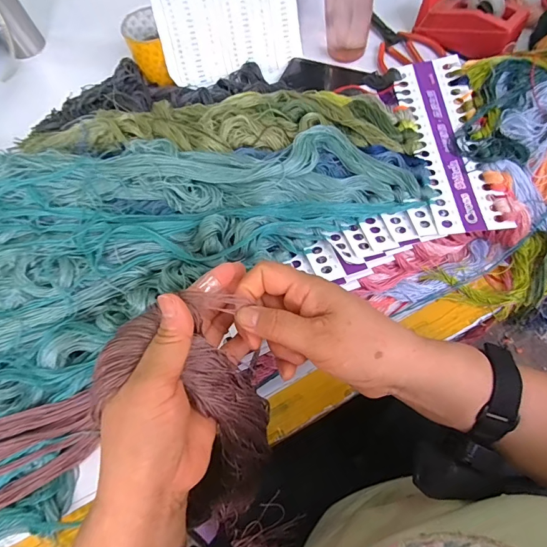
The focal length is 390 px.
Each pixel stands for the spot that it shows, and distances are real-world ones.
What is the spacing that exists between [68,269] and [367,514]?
347mm

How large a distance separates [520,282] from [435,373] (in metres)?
0.243

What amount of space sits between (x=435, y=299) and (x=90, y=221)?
0.374 meters

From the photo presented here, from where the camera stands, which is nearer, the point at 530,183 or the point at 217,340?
the point at 217,340

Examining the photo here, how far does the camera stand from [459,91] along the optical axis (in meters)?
0.460

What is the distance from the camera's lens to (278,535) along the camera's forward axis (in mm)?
431

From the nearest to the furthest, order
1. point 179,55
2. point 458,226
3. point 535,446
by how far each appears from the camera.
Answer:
point 535,446 → point 458,226 → point 179,55

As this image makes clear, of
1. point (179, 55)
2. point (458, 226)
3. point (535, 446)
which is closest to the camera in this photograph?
point (535, 446)

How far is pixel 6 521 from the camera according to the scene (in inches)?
15.04

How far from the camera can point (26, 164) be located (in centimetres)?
42.4

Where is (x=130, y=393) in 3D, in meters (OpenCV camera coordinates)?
(-0.078, 0.066, 0.224)

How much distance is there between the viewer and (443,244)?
1.388 ft

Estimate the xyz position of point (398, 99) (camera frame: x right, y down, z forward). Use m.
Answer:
(0.156, -0.215, 0.474)

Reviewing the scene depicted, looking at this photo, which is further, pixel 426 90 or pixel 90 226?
pixel 426 90

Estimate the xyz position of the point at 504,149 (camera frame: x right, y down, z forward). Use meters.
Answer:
(0.261, -0.140, 0.421)

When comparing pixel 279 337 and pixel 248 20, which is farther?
pixel 248 20

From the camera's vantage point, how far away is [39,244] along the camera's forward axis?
0.396 metres

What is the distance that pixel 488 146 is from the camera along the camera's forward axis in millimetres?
427

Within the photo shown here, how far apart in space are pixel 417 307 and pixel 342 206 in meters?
0.142

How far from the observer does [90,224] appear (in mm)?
406

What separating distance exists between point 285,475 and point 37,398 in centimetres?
34.9

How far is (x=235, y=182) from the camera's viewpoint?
0.424 m

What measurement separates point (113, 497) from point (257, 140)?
363mm
